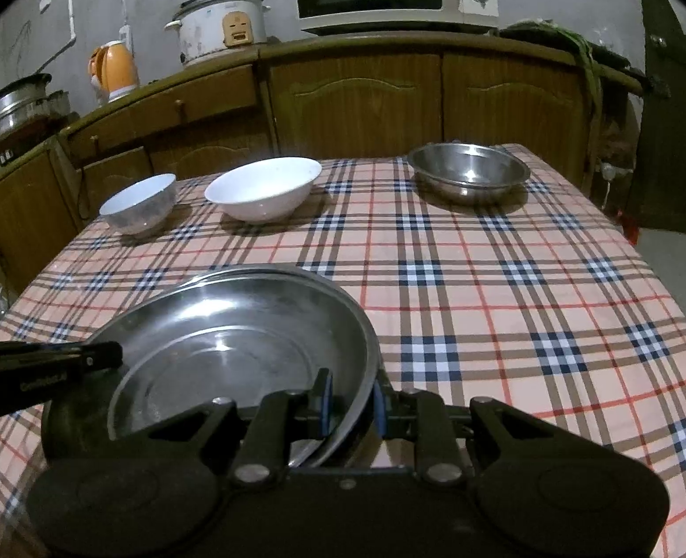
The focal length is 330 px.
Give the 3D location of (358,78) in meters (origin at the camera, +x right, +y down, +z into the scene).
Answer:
(0.030, -0.426, 0.608)

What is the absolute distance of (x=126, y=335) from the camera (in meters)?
0.204

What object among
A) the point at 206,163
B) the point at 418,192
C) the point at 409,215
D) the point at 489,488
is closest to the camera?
the point at 489,488

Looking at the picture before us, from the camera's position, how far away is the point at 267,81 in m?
0.631

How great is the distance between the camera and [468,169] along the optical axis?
1.485 feet

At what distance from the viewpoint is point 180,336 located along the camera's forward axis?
220mm

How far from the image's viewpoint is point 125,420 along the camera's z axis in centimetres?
15.3

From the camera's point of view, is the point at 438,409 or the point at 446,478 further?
the point at 438,409

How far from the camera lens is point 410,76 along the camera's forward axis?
1.931 ft

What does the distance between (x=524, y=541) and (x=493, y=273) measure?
0.282m

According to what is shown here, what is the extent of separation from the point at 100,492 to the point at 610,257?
16.65 inches

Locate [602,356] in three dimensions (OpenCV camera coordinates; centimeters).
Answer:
(20.1, 5.7, 19.1)

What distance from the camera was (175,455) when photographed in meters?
0.055

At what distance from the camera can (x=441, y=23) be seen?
563 millimetres

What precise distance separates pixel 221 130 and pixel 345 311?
719 mm

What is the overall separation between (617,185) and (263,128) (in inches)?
42.53

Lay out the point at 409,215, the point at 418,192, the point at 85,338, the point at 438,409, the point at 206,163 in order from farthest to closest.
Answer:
the point at 206,163, the point at 418,192, the point at 409,215, the point at 85,338, the point at 438,409

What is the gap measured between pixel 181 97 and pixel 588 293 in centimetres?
86.5

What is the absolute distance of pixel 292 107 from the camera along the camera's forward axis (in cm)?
66.4

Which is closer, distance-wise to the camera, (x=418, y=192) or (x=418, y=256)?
(x=418, y=256)

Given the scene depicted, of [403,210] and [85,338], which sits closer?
[85,338]

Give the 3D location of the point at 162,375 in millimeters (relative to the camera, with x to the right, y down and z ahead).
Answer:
(-122, 63, 192)

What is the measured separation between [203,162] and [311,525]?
2.910 ft
